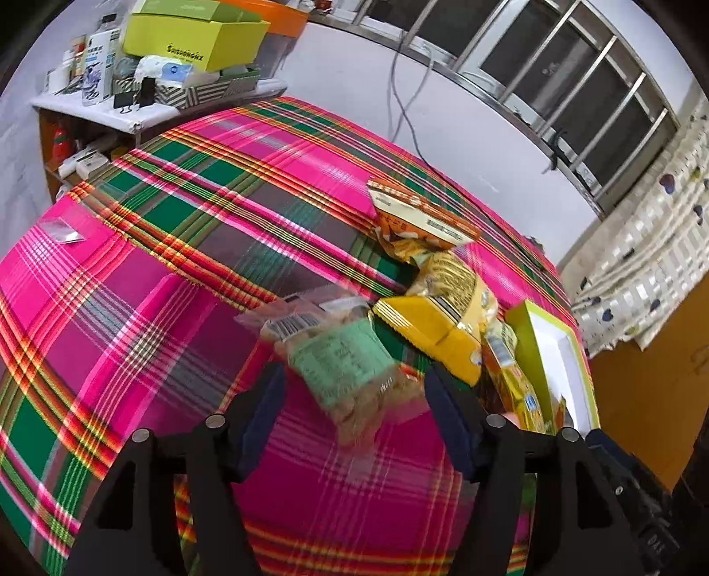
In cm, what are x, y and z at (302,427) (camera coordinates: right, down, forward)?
(-2.8, 7.2, 13.6)

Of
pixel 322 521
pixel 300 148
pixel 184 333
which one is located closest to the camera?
pixel 322 521

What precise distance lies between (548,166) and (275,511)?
86.0 cm

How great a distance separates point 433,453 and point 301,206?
0.232 meters

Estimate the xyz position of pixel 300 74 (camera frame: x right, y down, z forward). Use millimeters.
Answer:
(-140, -601, 541)

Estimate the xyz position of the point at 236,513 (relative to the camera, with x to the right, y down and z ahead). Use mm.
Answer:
(-26, 49, 43)

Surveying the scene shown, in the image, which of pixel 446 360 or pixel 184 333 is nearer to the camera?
pixel 184 333

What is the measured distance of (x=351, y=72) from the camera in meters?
0.519

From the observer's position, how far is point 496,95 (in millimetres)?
487

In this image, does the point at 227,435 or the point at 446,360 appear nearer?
the point at 227,435

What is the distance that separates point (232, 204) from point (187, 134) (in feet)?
0.506

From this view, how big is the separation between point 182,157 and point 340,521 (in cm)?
33.2

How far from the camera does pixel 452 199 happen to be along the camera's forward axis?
438 mm

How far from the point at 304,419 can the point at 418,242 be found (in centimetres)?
14.7

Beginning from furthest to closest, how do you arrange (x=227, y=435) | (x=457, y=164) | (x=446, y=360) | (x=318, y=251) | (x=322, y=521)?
1. (x=457, y=164)
2. (x=318, y=251)
3. (x=446, y=360)
4. (x=322, y=521)
5. (x=227, y=435)

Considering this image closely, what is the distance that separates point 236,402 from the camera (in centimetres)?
8.1

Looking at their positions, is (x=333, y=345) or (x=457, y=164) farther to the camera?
(x=457, y=164)

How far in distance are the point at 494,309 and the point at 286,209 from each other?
205mm

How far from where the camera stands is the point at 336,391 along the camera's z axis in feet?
0.380

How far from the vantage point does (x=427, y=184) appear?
423 mm

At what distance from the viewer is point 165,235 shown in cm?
16.1

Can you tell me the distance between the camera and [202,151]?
0.758 feet

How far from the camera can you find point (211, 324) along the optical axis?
0.479 ft
